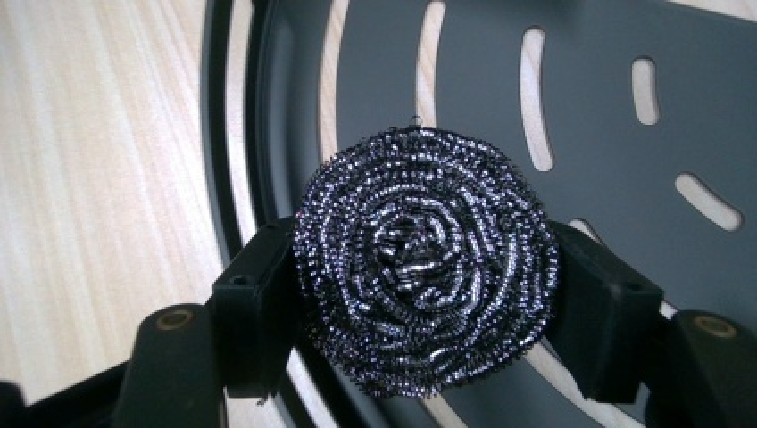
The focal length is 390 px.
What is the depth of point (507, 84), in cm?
14.7
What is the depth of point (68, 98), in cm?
17.9
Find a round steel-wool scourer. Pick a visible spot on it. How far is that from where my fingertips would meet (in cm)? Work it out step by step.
Where the fingertips would meet: pixel (408, 243), depth ≈ 11.2 cm
Round steel-wool scourer: pixel (427, 245), depth ≈ 7.5 cm
Ahead = object depth − fingertip depth = 7.5 − 11.2 = -3.7 cm
Right of the fingertips ≈ 0.1 cm
Down from the fingertips ≈ -0.2 cm
Total distance = √(ahead² + right² + down²) = √((-3.7)² + 0.1² + (-0.2)²) = 3.7 cm
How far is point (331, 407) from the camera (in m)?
0.15
